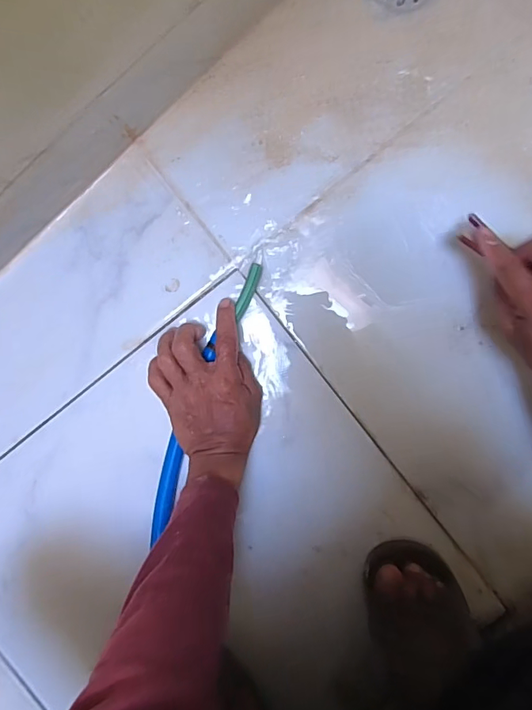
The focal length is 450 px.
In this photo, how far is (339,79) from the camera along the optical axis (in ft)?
1.56

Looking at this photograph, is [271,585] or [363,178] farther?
[271,585]

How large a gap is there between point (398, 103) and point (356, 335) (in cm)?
25.4

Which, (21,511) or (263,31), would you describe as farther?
(21,511)

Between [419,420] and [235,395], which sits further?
[419,420]

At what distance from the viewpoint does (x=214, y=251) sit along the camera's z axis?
0.50 meters

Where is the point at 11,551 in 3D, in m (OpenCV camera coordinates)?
(-0.294, 0.225, 0.543)

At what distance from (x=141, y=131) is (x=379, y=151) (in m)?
0.26

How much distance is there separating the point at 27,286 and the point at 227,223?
235 mm

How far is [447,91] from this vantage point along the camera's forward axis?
468mm

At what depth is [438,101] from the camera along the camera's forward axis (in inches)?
18.49

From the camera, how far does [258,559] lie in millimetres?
526

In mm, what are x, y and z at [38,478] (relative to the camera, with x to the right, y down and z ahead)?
(-262, 140, 535)

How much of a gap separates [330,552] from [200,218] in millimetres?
405

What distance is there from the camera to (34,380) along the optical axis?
20.55 inches

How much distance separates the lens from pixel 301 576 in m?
0.54

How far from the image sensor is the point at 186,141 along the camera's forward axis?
1.610ft

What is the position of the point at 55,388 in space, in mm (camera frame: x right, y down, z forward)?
(-239, 36, 521)

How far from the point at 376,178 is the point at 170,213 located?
0.748 ft

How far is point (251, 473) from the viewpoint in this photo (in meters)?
0.53

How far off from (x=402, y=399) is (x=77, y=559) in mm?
423
